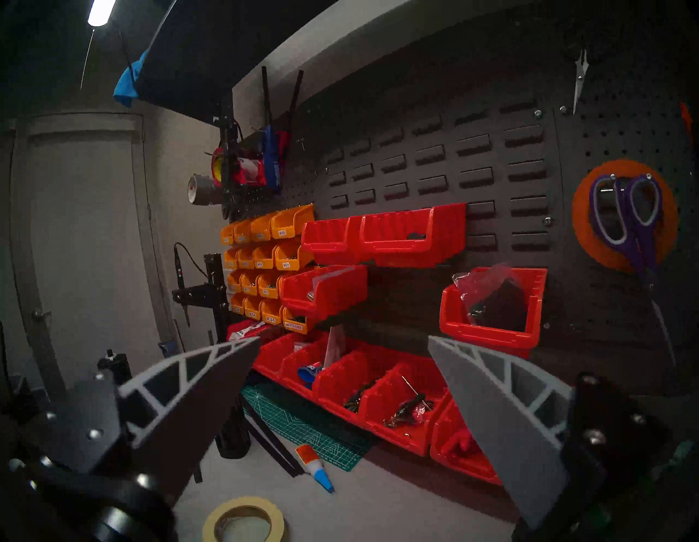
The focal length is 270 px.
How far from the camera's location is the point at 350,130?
535 mm

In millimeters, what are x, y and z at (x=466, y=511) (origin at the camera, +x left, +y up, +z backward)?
(-172, -343, -307)

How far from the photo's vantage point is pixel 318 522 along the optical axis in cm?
32.0

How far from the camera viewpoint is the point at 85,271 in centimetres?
163.6

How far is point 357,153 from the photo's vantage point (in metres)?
0.533

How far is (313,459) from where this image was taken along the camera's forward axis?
0.424 m

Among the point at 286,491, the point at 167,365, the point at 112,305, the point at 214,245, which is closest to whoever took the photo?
the point at 167,365

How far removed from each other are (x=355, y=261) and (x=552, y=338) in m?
0.317

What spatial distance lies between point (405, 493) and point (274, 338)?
428mm

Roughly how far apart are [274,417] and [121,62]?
8.970 feet

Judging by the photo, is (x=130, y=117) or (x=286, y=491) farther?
(x=130, y=117)

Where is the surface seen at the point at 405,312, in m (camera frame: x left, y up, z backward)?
(-0.119, -0.086, -0.518)

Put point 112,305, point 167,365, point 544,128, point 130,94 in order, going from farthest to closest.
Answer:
1. point 112,305
2. point 130,94
3. point 544,128
4. point 167,365

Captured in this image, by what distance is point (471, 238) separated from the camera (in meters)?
0.411

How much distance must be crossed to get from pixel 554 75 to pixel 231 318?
0.971 m

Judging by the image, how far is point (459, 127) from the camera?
1.300 feet

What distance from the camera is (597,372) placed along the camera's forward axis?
12.46 inches

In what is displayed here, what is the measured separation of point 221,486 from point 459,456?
386mm

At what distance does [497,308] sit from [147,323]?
2.477 metres

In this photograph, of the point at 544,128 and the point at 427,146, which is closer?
the point at 544,128

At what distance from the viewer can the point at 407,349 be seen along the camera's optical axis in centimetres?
52.9

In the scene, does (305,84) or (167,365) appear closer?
(167,365)

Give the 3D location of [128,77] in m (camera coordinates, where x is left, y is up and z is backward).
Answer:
(0.619, 0.548, -0.594)
